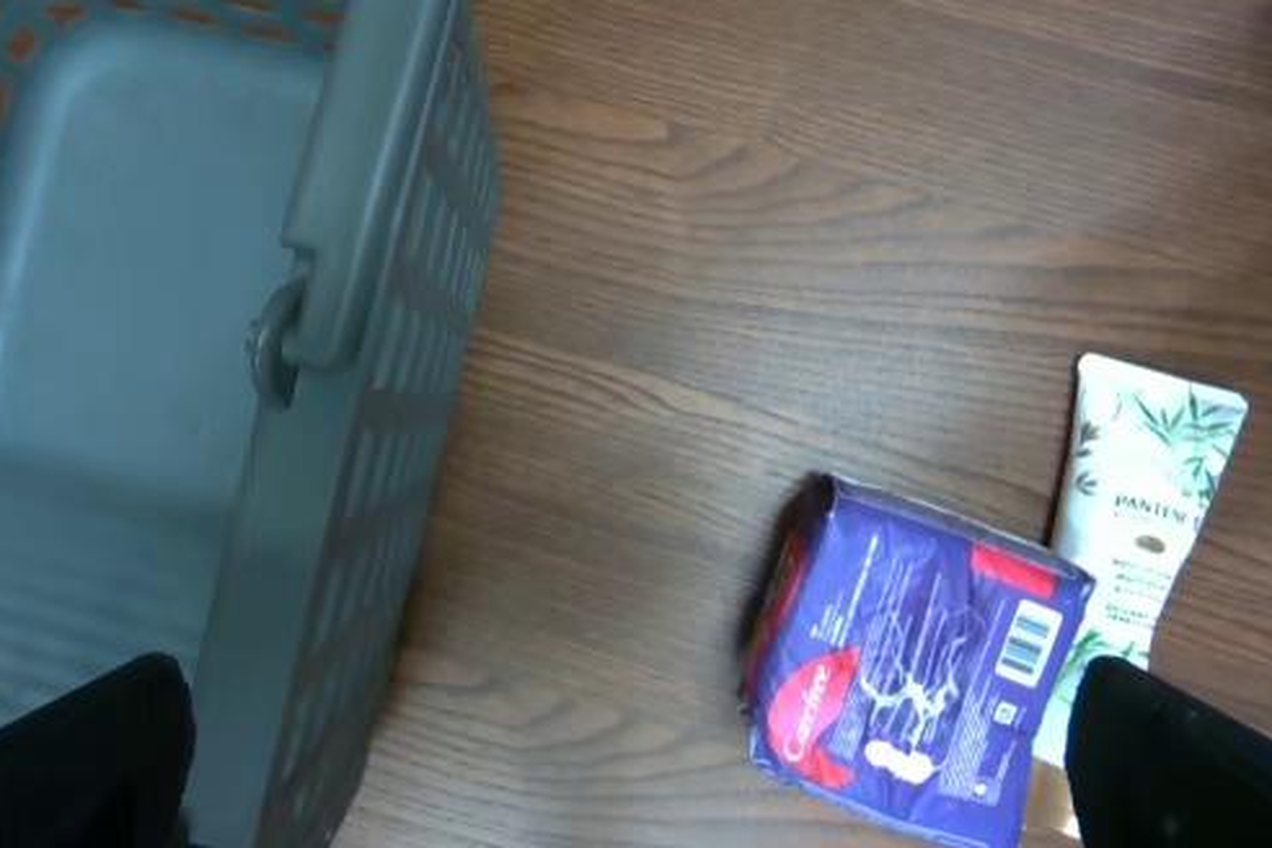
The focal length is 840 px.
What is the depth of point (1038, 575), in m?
0.351
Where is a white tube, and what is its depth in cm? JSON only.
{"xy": [1156, 425], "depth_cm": 38.3}
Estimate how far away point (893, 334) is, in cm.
40.9
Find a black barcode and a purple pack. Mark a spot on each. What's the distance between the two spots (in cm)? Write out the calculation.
Black barcode: at (1035, 626), depth ≈ 34.8 cm
Purple pack: at (926, 608), depth ≈ 34.7 cm
Offset across the image ≈ 4.7 cm
Depth offset = 34.8 - 34.7 = 0.1 cm
Total distance = √(offset across the image² + depth offset²) = √(4.7² + 0.1²) = 4.7 cm
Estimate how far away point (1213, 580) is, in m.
0.399
